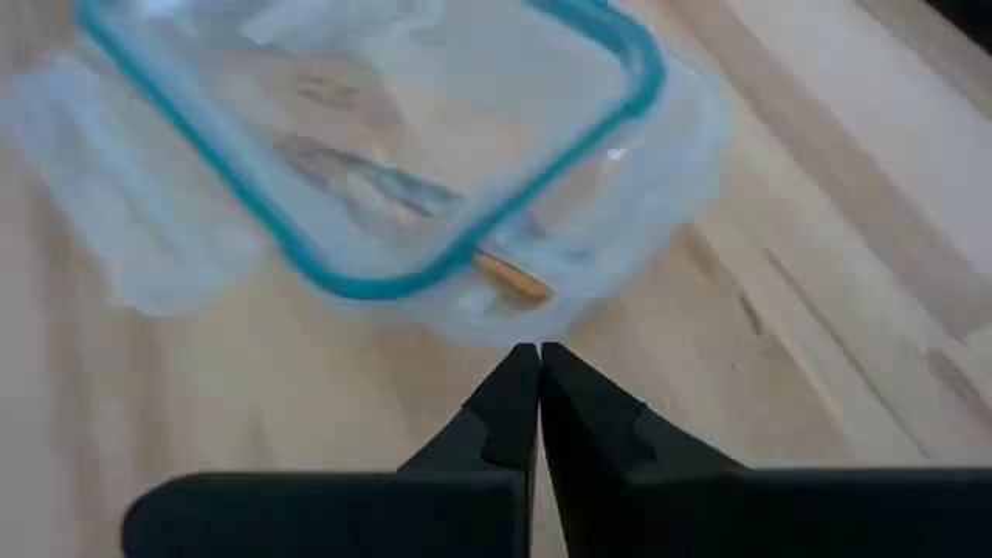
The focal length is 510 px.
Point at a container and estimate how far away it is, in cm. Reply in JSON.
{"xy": [459, 148], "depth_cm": 20.8}
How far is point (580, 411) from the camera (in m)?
0.07
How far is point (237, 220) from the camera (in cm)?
19.4
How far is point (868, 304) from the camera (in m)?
0.18
